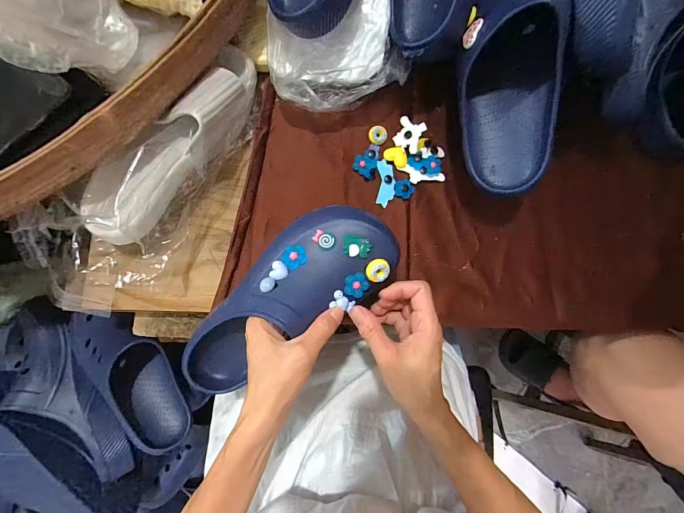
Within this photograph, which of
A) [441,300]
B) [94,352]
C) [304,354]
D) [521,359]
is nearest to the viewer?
[304,354]

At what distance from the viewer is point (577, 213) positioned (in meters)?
0.462

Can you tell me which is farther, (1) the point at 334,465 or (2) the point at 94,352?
(2) the point at 94,352

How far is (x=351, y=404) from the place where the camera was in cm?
43.6

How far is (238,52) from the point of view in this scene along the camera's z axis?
1.257 feet

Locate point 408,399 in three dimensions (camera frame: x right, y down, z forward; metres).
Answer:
(0.059, 0.127, 0.296)

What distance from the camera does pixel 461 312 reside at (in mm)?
422

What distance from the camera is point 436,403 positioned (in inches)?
11.78

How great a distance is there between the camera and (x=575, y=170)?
466mm

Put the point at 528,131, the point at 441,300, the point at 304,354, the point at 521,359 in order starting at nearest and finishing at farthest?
the point at 304,354, the point at 528,131, the point at 441,300, the point at 521,359

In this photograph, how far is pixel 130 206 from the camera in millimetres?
350

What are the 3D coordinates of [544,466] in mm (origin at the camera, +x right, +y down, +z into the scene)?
(642, 667, 1055)

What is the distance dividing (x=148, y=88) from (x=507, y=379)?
3.618ft

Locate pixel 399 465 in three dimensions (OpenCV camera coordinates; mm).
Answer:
(67, 242, 386)

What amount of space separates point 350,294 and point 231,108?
25.3cm

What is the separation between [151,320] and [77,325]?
17.5 centimetres

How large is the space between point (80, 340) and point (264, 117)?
0.421m

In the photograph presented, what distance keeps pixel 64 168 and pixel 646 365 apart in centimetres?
73.4

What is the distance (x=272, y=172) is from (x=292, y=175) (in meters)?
0.026

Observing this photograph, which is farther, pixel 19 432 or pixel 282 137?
pixel 19 432

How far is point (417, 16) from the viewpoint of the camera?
1.252 ft

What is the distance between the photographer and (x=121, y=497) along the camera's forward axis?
511mm

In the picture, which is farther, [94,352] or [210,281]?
[94,352]
